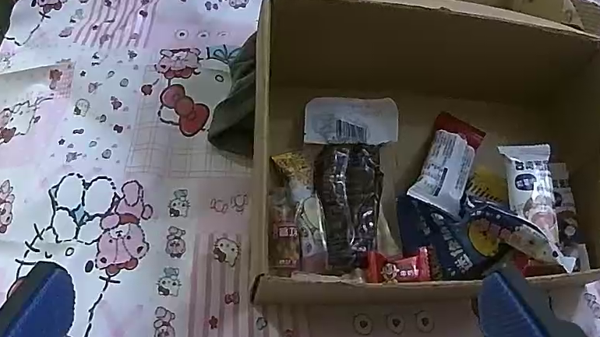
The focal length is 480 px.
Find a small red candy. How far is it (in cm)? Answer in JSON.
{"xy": [401, 267], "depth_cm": 29.0}
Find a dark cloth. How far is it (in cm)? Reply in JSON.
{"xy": [238, 107], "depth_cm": 37.9}
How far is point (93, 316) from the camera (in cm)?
27.3
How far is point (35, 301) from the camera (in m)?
0.09
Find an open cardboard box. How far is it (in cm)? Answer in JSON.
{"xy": [436, 45], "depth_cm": 34.1}
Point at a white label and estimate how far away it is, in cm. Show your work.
Pixel: (351, 120)
Edges: (305, 120), (397, 121)
Size in the image = √((397 - 305)² + (121 - 120)²) = 92 px
True size ≈ 7.0 cm
Depth = focal length · true size / size in the image = 480 · 7.0 / 92 = 36.5 cm
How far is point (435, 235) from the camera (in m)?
0.31
